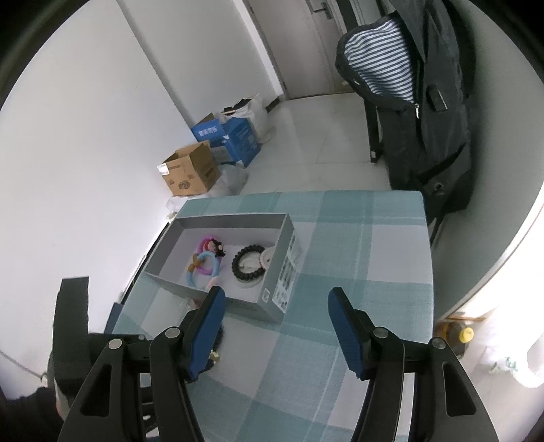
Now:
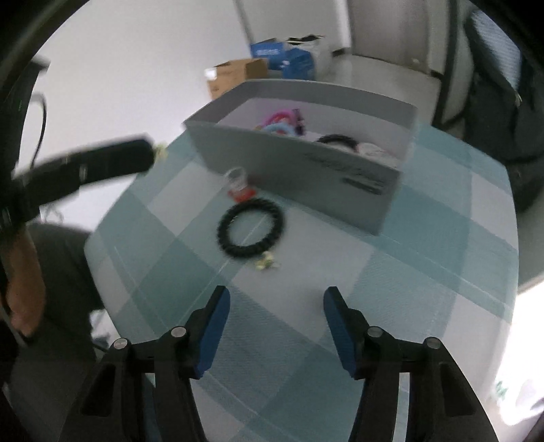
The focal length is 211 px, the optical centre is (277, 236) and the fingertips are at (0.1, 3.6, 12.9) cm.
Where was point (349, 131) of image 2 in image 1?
[256, 240]
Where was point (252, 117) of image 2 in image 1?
[190, 244]
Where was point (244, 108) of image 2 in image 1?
[182, 240]
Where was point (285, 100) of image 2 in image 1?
[206, 228]
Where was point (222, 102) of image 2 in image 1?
[161, 248]
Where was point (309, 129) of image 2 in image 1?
[230, 245]
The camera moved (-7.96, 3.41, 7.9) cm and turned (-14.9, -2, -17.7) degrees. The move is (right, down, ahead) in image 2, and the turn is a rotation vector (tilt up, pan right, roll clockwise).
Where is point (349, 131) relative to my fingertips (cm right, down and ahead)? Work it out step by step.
In image 1: (256, 240)
Lens distortion: too large to triangulate
Depth by eye ≈ 17.8 cm
Right of the camera ≈ 6.9 cm
Down from the camera ≈ -10.2 cm
From the fingertips = (right, down, depth) - fingertips = (6.9, -10.2, 17.8) - (0.1, 3.6, 12.9) = (6.8, -13.8, 4.9) cm
Between the fingers? no
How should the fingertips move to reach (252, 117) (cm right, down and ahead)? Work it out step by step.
In image 1: (190, 244)
Lens distortion: too large to triangulate
Depth by eye ≈ 22.3 cm
Right of the camera ≈ -3.0 cm
Down from the camera ≈ -14.2 cm
From the fingertips = (right, down, depth) - fingertips = (-3.0, -14.2, 22.3) - (0.1, 3.6, 12.9) = (-3.1, -17.8, 9.4) cm
Between the fingers? no
